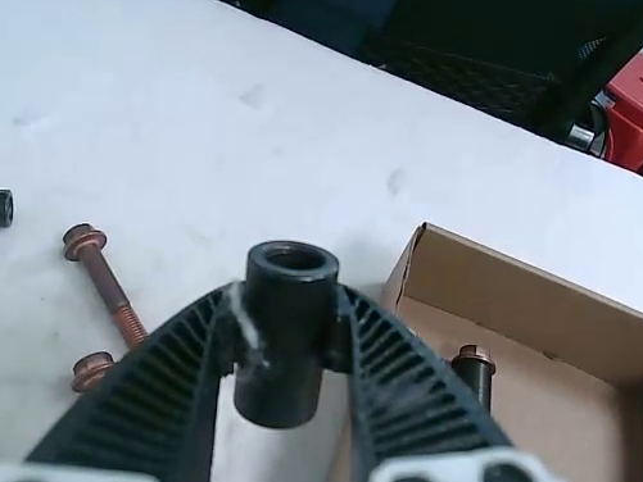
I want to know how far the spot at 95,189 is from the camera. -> About 13.1 in.
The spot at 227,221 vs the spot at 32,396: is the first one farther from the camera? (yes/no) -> Yes.
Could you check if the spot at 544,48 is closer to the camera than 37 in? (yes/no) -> Yes.
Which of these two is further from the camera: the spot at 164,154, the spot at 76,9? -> The spot at 76,9.
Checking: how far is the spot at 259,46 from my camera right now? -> About 19.4 in.
